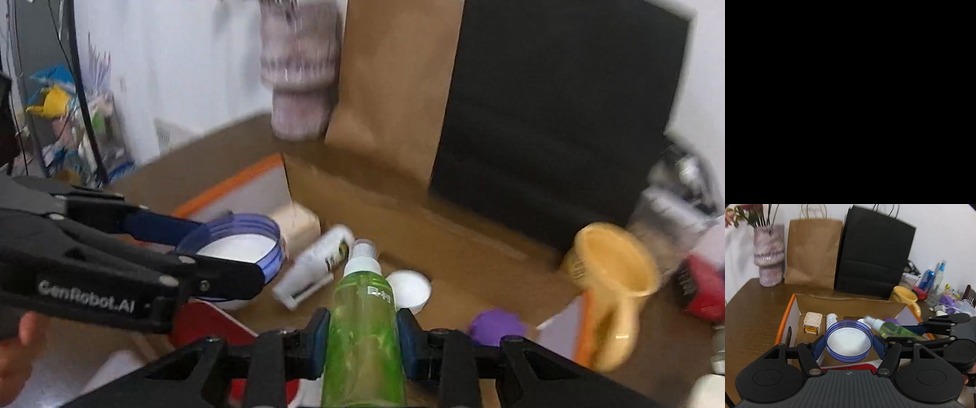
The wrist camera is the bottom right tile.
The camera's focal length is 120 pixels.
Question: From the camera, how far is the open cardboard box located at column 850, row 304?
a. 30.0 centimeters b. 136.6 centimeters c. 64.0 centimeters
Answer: a

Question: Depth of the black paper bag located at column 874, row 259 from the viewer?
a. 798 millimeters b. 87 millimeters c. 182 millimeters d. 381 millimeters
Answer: d

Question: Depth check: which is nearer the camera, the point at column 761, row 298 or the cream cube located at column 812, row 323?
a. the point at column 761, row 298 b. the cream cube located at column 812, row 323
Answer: b

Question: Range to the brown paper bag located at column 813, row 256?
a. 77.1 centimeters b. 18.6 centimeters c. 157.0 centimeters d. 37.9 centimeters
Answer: d

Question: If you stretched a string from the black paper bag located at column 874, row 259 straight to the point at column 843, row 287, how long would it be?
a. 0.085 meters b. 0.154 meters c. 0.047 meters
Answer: b

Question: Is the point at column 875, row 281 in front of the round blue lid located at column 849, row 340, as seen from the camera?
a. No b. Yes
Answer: a

